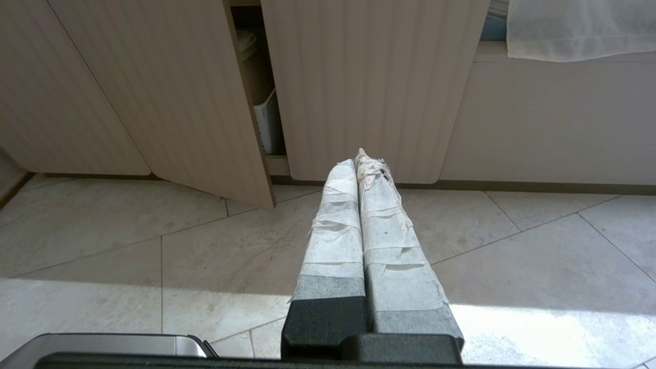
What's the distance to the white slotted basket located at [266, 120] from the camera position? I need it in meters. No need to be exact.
I'd say 0.85 m.
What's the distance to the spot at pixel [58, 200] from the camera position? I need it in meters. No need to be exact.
I'd say 0.99 m.
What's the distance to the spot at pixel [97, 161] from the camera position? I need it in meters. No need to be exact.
I'd say 0.95 m.
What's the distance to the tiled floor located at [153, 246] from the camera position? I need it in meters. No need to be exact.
I'd say 0.86 m.
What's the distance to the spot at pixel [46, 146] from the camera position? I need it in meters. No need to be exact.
I'd say 0.93 m.
